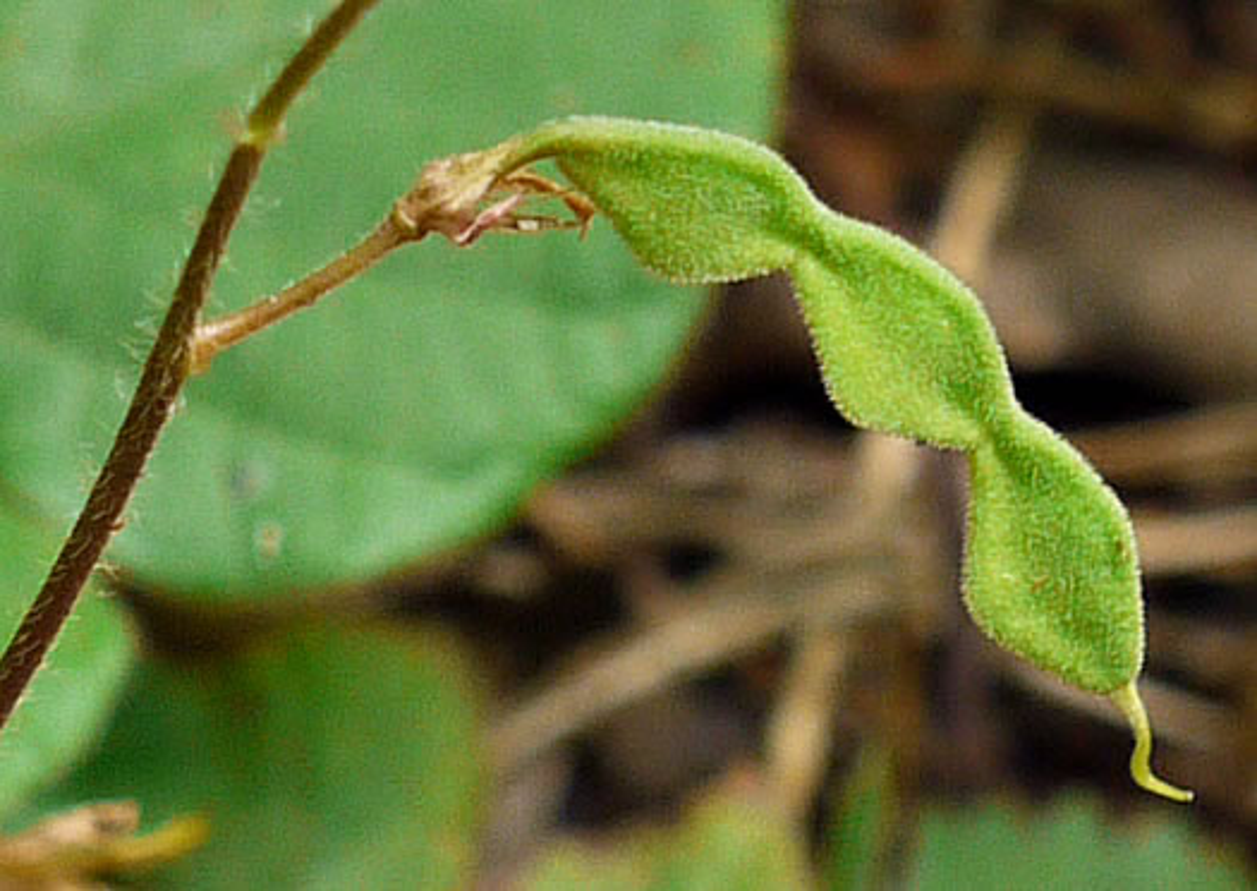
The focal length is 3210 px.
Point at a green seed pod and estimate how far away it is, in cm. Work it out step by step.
Pixel: (891, 382)
Endpoints: (604, 118), (1188, 798)
Apparent span = √((1188 - 604)² + (798 - 118)²) = 896 px
True span ≈ 2.0 cm
Depth = focal length · true span / apparent span = 3210 · 2.0 / 896 = 7.2 cm
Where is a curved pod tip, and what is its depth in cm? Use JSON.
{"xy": [1145, 746], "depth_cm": 7.2}
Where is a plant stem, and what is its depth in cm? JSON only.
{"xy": [293, 295], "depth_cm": 7.1}
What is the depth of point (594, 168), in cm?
7.1
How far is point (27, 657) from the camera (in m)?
0.07
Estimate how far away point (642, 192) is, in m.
0.07
